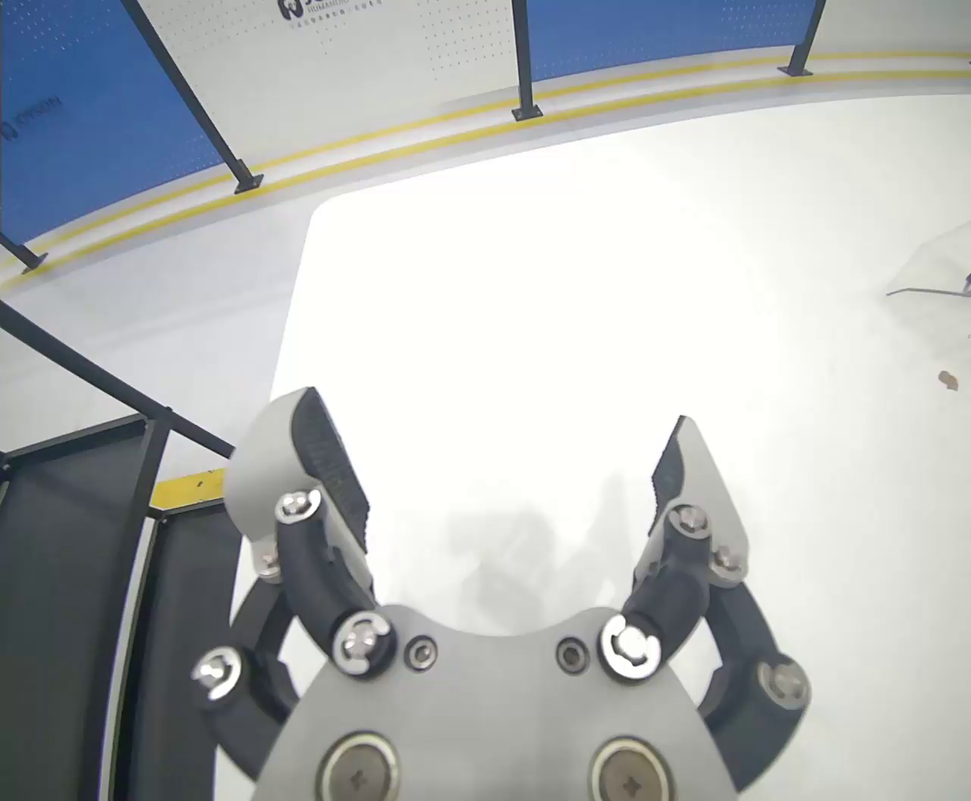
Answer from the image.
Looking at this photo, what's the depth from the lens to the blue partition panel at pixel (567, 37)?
Around 128.8 centimeters.
